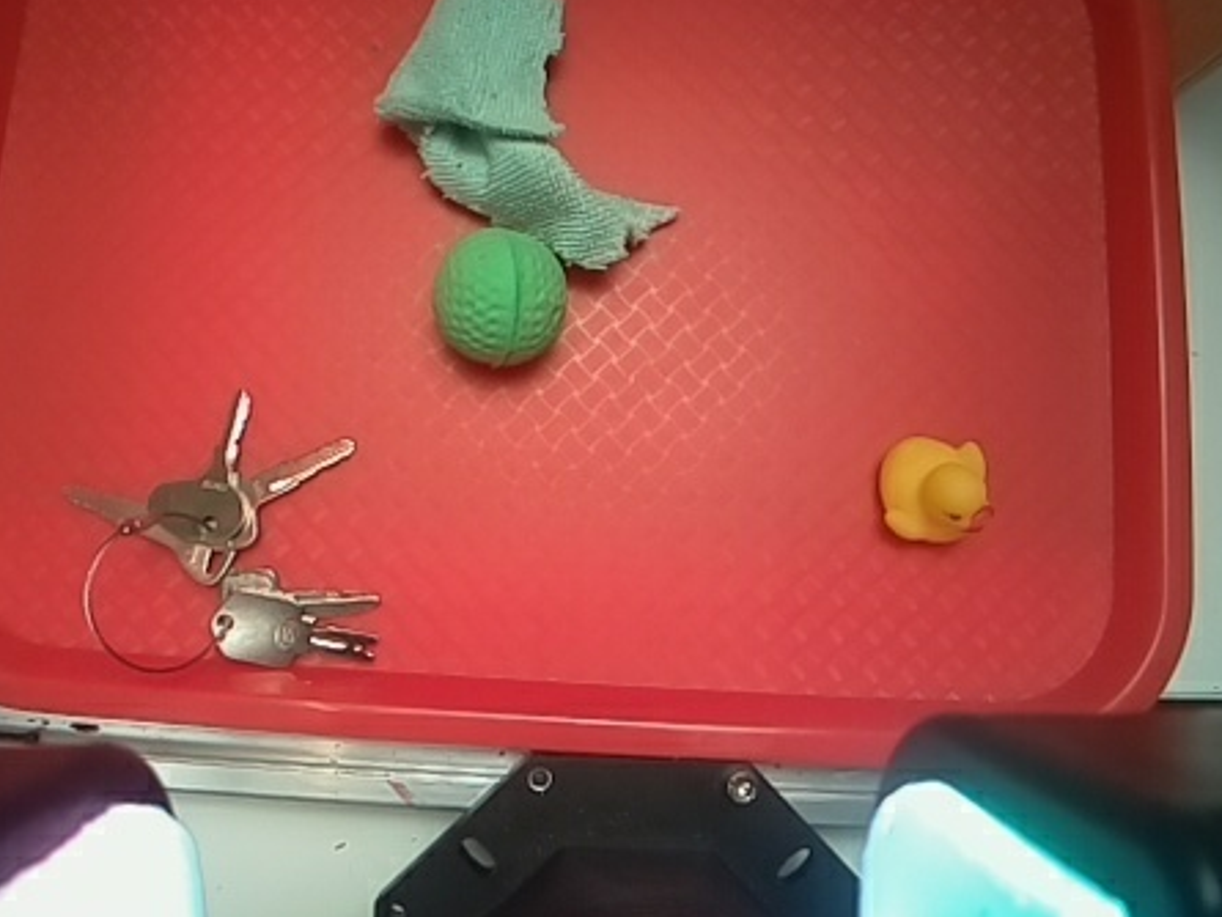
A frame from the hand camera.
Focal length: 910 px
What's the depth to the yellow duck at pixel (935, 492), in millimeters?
285 millimeters
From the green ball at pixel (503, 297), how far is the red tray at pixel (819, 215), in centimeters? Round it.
12 centimeters
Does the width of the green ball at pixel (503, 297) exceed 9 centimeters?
no
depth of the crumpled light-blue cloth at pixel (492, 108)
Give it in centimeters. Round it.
30 centimeters
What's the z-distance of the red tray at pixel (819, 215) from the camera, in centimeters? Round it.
31 centimeters
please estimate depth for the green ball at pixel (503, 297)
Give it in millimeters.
283 millimeters
